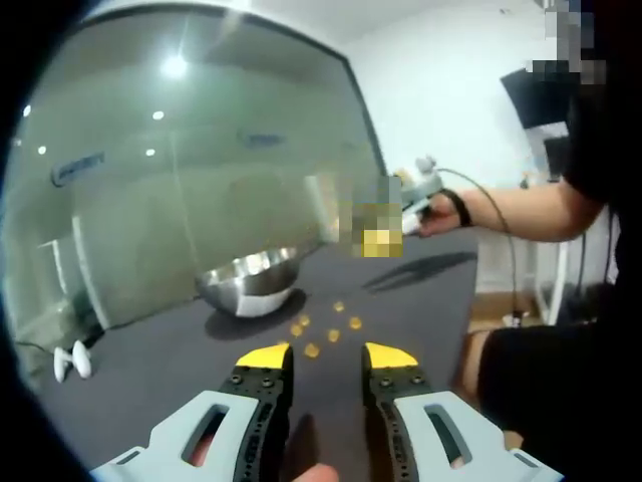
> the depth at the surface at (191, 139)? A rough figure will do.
59 cm.
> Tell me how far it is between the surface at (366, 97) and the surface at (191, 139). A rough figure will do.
134 cm.
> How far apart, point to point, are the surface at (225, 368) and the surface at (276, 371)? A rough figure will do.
19 cm.
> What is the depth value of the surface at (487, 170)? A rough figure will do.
101 cm.
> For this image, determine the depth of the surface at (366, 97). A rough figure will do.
135 cm.
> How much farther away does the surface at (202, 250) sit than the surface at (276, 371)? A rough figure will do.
56 cm.
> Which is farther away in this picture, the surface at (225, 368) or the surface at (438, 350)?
The surface at (225, 368).
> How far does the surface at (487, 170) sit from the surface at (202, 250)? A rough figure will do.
158 cm.
